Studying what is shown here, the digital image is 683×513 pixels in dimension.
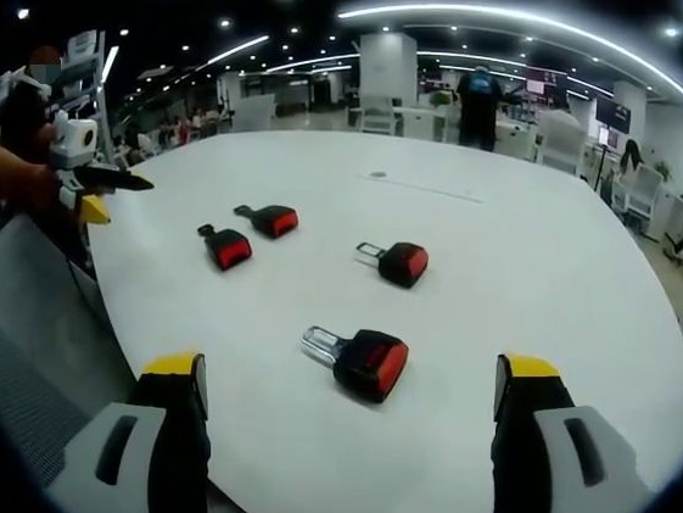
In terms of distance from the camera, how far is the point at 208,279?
31.0 cm

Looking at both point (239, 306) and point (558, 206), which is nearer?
point (239, 306)

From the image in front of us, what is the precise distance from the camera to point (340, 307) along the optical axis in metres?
0.267

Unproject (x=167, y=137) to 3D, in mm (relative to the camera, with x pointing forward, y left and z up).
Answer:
(3712, 3365, 2246)

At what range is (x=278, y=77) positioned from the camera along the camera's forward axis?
17.303 ft

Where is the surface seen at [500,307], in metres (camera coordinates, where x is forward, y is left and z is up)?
(0.246, -0.179, -0.060)

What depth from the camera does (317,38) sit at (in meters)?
4.469

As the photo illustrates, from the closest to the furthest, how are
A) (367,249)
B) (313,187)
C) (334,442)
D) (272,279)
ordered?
1. (334,442)
2. (272,279)
3. (367,249)
4. (313,187)

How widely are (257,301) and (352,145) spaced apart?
0.813 meters

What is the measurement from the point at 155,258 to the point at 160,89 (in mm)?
6948

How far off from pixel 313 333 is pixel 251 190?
1.464 ft

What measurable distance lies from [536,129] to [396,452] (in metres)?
3.559

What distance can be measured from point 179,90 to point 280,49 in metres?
2.750

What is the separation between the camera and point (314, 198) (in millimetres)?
507

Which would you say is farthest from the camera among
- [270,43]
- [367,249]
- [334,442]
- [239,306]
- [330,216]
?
[270,43]

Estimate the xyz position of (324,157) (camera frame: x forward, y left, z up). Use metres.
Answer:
(0.786, 0.055, 0.318)

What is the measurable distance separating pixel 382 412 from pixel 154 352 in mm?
237

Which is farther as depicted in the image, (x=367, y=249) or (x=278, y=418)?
(x=367, y=249)

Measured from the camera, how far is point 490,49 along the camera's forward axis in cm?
354.5

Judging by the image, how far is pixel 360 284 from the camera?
0.966 feet

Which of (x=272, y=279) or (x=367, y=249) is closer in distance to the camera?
(x=272, y=279)

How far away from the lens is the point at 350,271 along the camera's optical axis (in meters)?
0.316

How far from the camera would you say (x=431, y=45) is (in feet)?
13.637
